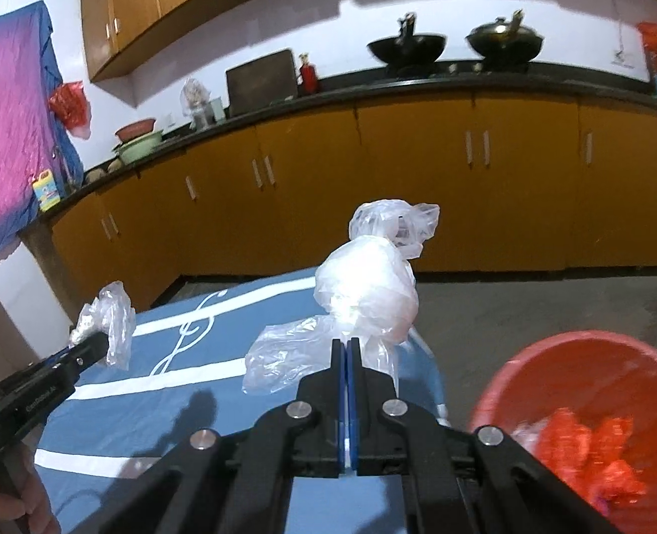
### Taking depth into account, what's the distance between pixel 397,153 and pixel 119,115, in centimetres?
around 199.2 centimetres

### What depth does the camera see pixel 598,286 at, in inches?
around 34.9 inches

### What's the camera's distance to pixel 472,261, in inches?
around 42.3 inches

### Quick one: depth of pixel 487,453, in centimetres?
around 5.9 centimetres

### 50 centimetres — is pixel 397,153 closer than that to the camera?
no

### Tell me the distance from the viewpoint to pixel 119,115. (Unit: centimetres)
around 163.3 centimetres

